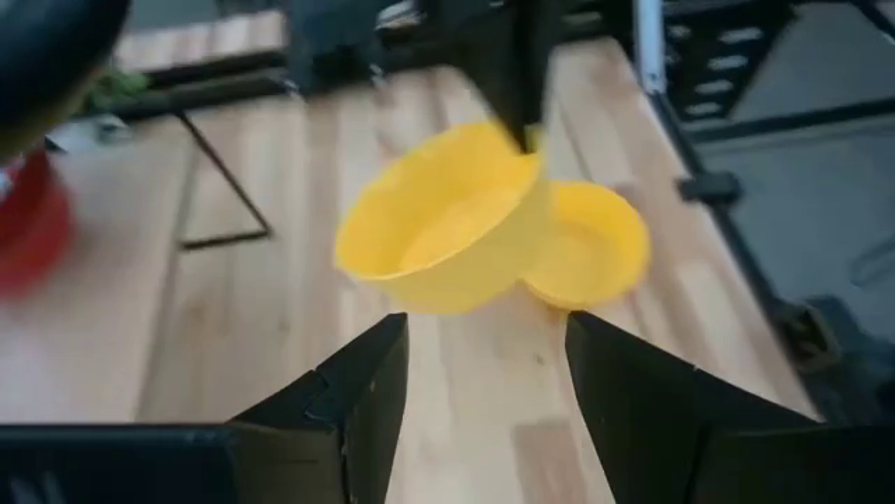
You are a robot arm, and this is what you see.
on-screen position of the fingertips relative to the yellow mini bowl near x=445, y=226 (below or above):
below
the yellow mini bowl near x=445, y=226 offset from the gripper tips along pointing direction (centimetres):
17.1
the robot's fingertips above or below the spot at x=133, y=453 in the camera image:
above
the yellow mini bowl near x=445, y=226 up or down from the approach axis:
down
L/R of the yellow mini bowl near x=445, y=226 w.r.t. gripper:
left
